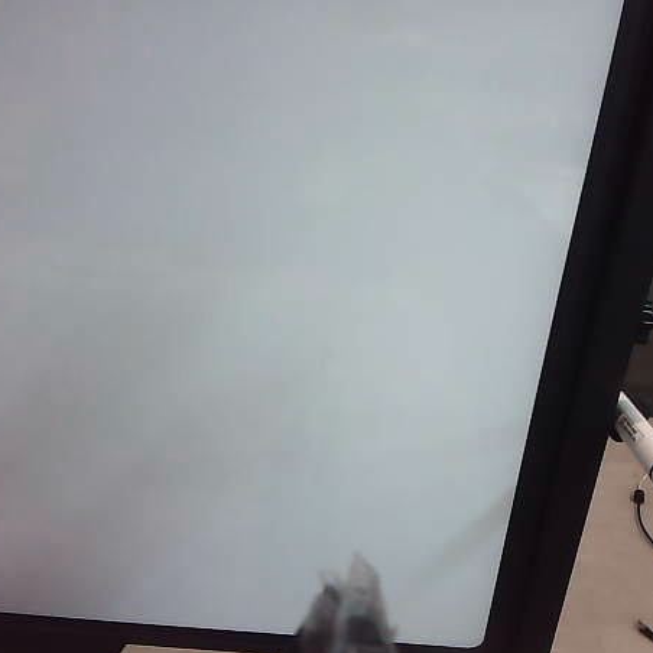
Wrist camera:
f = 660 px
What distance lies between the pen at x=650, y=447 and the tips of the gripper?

22.8 centimeters.

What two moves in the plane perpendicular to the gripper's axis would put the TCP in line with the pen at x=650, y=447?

11.4 centimeters to the right; 10.9 centimeters down.

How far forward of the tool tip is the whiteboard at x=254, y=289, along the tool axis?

21.1 centimeters.

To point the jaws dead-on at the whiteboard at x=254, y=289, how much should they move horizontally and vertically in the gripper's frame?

6.6 centimeters to the left; 5.7 centimeters down.

